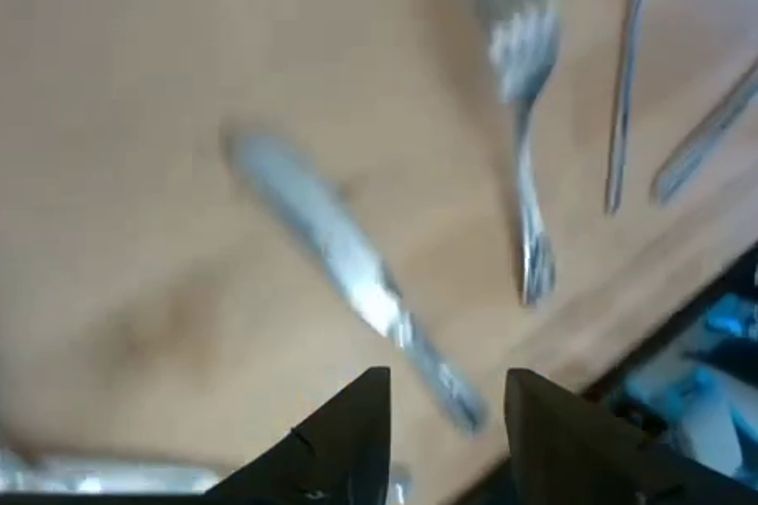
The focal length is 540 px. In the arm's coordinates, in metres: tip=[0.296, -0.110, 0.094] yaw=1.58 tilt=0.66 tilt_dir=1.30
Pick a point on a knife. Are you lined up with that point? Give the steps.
Knife: pixel (345, 275)
Where the gripper would land if lowered vertically: (233, 237)
Offset right in the picture ≈ 0.041 m
Offset up in the picture ≈ -0.025 m
Picture right, in the arm's axes = (cos(yaw), sin(yaw)) = (cos(1.58), sin(1.58)) = (-0.009, 1.000)
Picture up, in the arm's axes = (-sin(yaw), cos(yaw)) = (-1.000, -0.009)
Move = offset right × picture right + offset up × picture up = 0.041 × (-0.009, 1.000) + (-0.025) × (-1.000, -0.009) = (0.025, 0.041) m
Target = tip + move = (0.296, -0.110) + (0.025, 0.041) = (0.321, -0.069) m
Distance to move = √(0.025² + 0.041²) = 0.048 m
Lined up (within 0.02 m)? 0.048 ≥ 0.02, so no
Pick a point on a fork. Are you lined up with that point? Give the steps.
Fork: pixel (527, 159)
Where the gripper would land if lowered vertically: (233, 237)
Offset right in the picture ≈ 0.136 m
Offset up in the picture ≈ 0.006 m
Picture right, in the arm's axes = (cos(yaw), sin(yaw)) = (cos(1.58), sin(1.58)) = (-0.009, 1.000)
Picture up, in the arm's axes = (-sin(yaw), cos(yaw)) = (-1.000, -0.009)
Move = offset right × picture right + offset up × picture up = 0.136 × (-0.009, 1.000) + 0.006 × (-1.000, -0.009) = (-0.007, 0.136) m
Target = tip + move = (0.296, -0.110) + (-0.007, 0.136) = (0.289, 0.026) m
Distance to move = √((-0.007)² + 0.136²) = 0.136 m
Lined up (within 0.02 m)? 0.136 ≥ 0.02, so no
